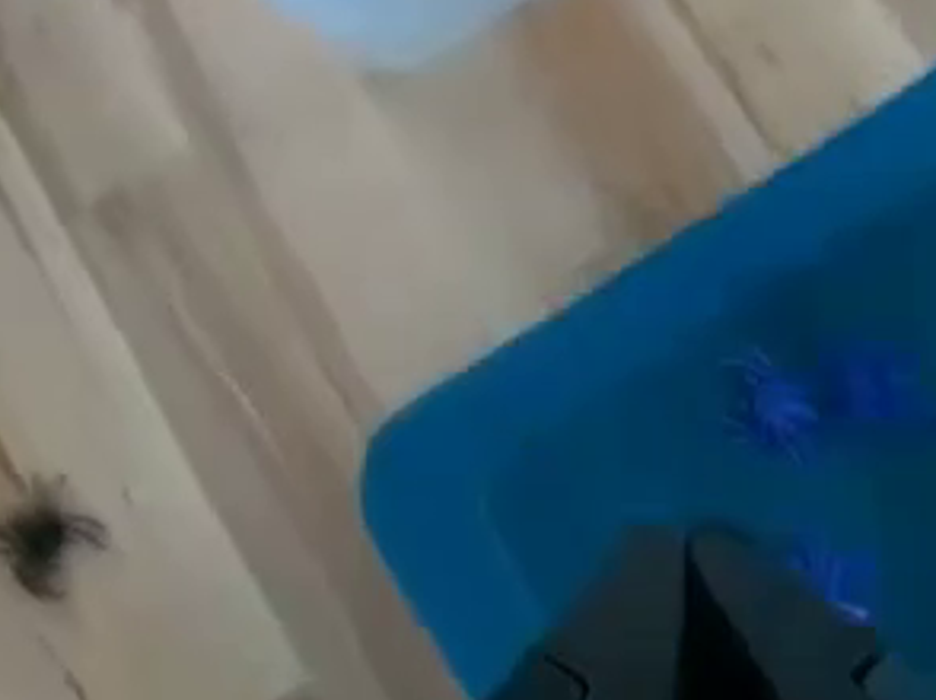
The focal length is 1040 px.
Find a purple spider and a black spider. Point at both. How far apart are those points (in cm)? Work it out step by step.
Purple spider: at (772, 412), depth: about 26.3 cm
Black spider: at (42, 526), depth: about 28.0 cm
Gap in the image plane: about 19.8 cm
Depth gap = 28.0 - 26.3 = 1.7 cm
Total distance = sqrt(gap in the image plane^2 + depth gap^2) = sqrt(19.8^2 + 1.7^2) = 19.9 cm
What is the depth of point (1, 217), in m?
0.289
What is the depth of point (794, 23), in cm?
27.4
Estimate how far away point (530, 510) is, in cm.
26.8
